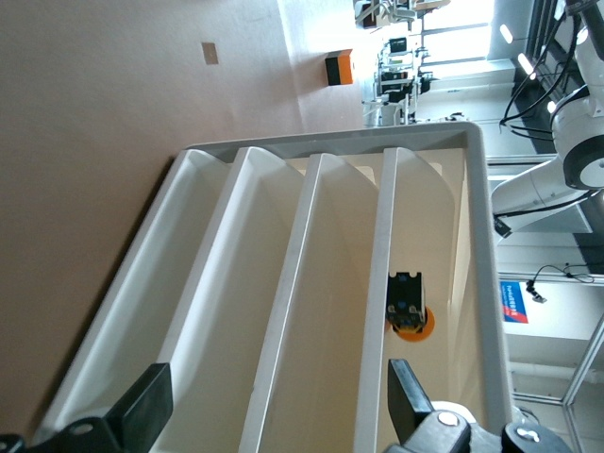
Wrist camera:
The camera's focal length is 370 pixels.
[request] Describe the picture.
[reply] A gripper's black fingers reach over a pale bin divided into compartments, one holding a small black object and something orange, with a white robot arm and other equipment in the background.
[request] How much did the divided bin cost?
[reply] The photo can't show what the bin cost.
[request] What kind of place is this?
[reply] It looks like an indoor lab or workshop with robotic equipment.
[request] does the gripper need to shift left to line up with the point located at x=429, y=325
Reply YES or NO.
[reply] NO
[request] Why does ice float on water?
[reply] Ice floats because it is less dense than liquid water.
